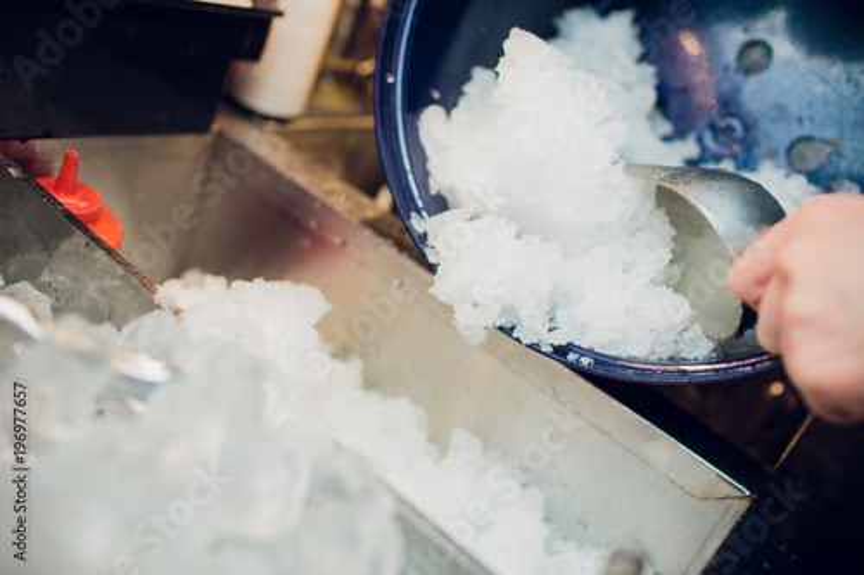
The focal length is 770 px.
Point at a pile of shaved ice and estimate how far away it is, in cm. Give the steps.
Position in the image: (564, 197)
Edges: (533, 35), (595, 349)
Size in pixels = sqrt((595 - 533)^2 + (349 - 35)^2) = 320 px
Actual size ≈ 16.6 cm
Distance = focal length * actual size / size in pixels = 770 * 16.6 / 320 = 39.9 cm
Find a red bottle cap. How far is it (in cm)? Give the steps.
Position in the image: (83, 201)
Edges: (59, 173), (118, 247)
Size in pixels = sqrt((118 - 59)^2 + (247 - 173)^2) = 95 px
Actual size ≈ 5.2 cm
Distance = focal length * actual size / size in pixels = 770 * 5.2 / 95 = 42.1 cm
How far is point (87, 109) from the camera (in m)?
0.44
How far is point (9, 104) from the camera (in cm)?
40.6
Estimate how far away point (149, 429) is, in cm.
24.4
